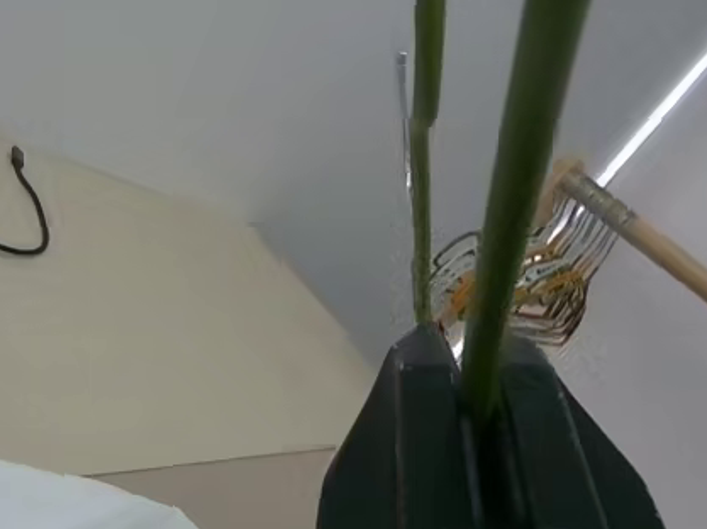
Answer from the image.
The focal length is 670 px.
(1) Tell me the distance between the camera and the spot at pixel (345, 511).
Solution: 2.5 inches
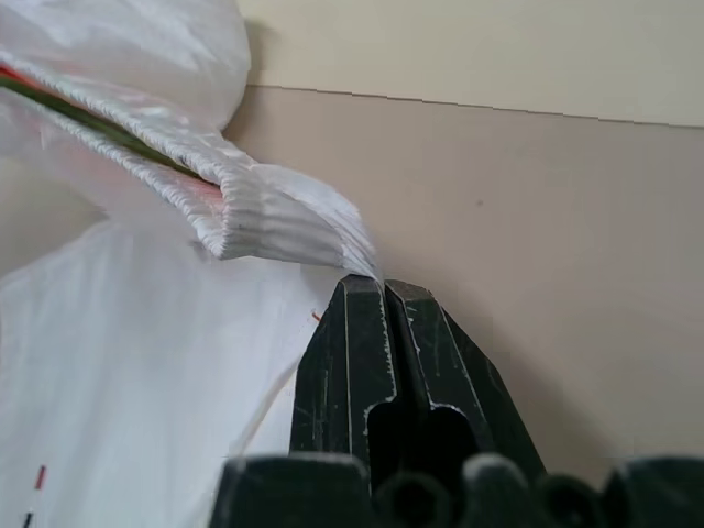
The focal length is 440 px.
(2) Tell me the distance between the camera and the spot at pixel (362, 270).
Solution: 3.5 inches
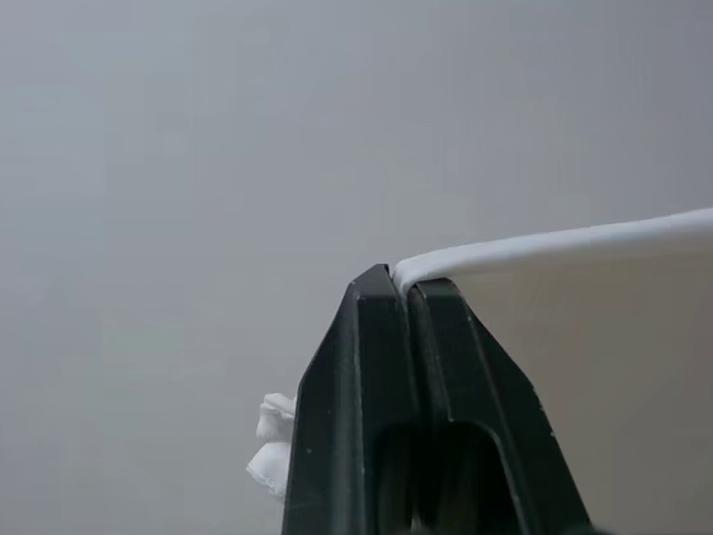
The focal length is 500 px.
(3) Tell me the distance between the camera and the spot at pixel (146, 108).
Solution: 18.0 inches
